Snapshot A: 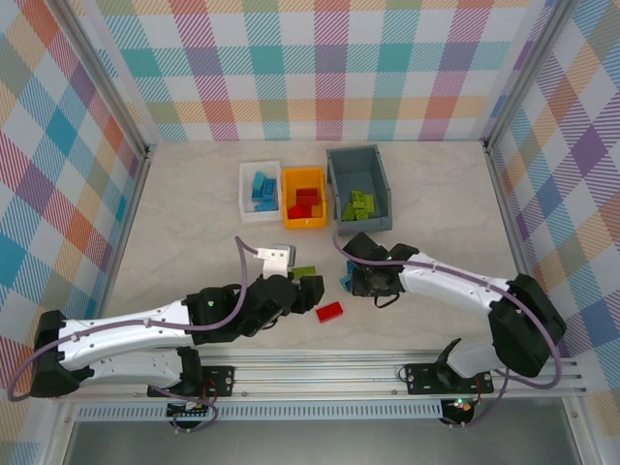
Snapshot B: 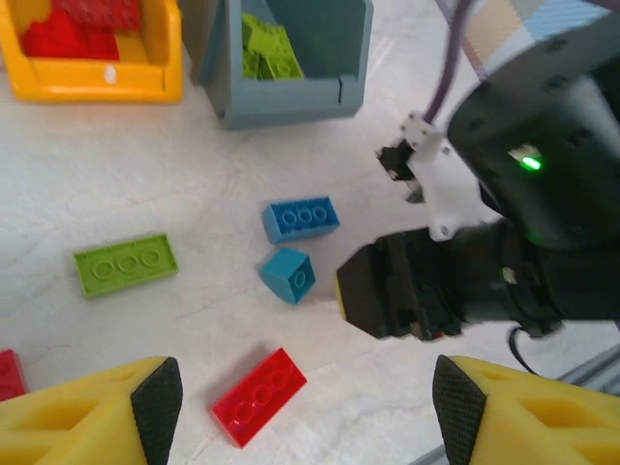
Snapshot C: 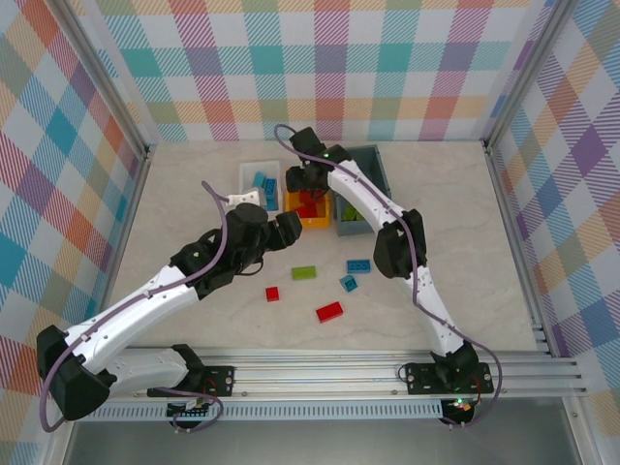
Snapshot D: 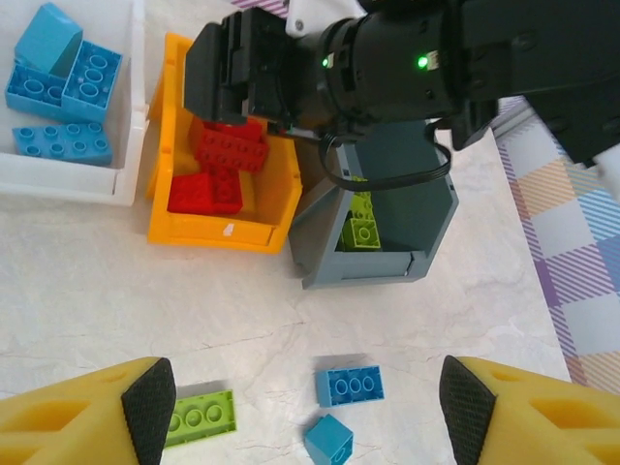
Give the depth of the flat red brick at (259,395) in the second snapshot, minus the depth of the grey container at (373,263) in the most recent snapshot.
-119 mm
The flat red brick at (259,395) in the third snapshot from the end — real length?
about 65 mm
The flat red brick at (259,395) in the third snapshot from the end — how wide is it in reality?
about 33 mm
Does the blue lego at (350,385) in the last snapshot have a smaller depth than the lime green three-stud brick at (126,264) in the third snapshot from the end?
no
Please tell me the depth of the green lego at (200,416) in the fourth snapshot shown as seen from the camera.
about 289 mm
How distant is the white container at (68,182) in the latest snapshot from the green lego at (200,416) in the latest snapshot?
about 202 mm
